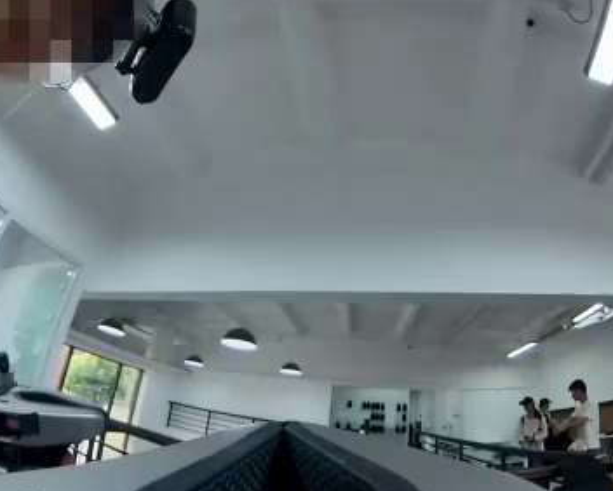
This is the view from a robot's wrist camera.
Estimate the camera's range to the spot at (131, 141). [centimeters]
It's 270.6 centimeters away.
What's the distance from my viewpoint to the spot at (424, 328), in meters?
About 5.891 meters.
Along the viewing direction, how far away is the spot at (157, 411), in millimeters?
5958 millimeters or so.
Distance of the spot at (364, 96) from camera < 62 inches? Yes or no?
No.
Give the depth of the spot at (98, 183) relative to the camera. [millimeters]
I'd say 2665 millimeters.
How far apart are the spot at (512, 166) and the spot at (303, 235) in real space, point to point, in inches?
87.0 inches or so.
